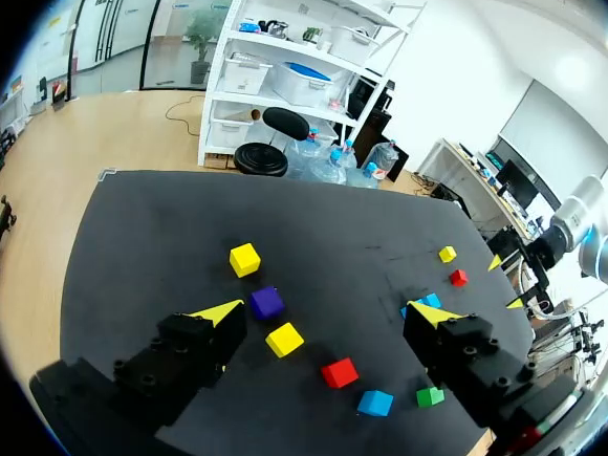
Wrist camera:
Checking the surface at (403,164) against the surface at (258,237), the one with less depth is the surface at (258,237).
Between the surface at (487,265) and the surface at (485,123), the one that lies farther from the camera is the surface at (485,123).
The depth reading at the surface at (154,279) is 24 centimetres.
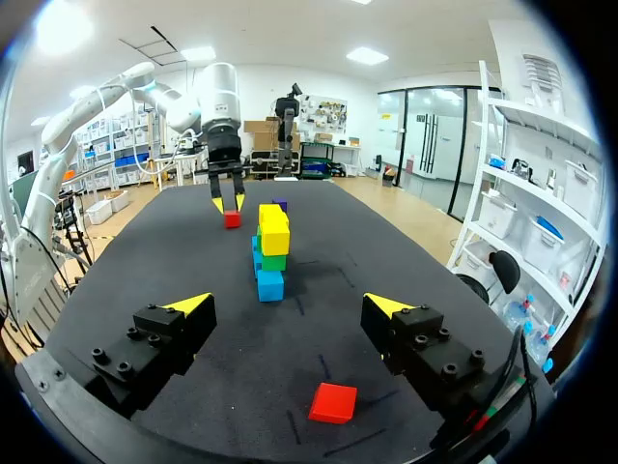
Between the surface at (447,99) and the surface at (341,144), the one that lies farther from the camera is the surface at (341,144).
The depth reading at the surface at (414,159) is 357 centimetres.
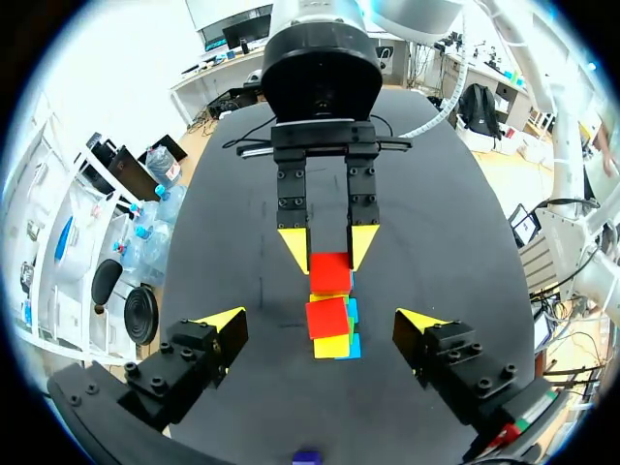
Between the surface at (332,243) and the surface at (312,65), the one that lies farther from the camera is the surface at (332,243).
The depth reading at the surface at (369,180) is 15 centimetres.
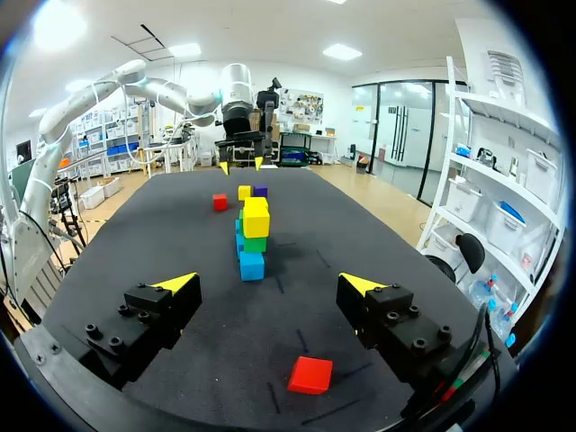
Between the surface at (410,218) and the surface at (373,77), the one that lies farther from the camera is the surface at (373,77).
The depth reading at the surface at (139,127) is 313 centimetres.
